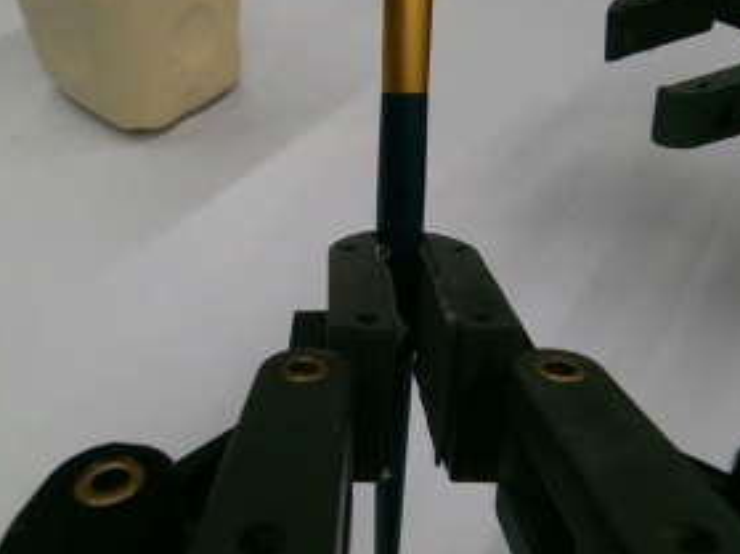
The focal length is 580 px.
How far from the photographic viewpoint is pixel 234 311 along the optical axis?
231 millimetres

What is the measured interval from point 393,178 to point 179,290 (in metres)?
0.167

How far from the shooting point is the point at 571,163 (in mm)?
321

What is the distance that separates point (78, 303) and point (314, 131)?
0.148m

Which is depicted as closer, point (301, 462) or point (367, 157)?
point (301, 462)

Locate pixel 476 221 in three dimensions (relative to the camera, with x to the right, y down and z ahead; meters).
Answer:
(0.052, -0.027, 0.282)

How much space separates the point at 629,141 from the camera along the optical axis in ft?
1.116

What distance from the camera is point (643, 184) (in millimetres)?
318

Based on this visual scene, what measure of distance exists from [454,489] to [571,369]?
14.5cm

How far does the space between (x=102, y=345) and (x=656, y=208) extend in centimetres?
27.6

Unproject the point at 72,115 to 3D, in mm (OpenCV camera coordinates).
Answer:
(-151, -82, 290)

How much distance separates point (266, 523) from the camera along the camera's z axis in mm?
48

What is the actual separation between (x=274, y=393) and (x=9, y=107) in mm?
297

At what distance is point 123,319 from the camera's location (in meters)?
0.222

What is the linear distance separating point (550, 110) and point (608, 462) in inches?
13.02

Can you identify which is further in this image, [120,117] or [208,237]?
[120,117]

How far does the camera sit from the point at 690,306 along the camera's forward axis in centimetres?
26.7

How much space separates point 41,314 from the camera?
0.219m

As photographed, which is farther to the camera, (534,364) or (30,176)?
(30,176)

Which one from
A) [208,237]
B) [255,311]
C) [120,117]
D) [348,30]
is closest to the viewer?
[255,311]

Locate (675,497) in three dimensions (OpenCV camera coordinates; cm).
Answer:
(2.6, 1.9, 4.9)

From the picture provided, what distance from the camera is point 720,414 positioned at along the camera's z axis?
23.2 centimetres

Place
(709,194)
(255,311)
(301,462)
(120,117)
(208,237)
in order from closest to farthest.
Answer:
(301,462) → (255,311) → (208,237) → (120,117) → (709,194)
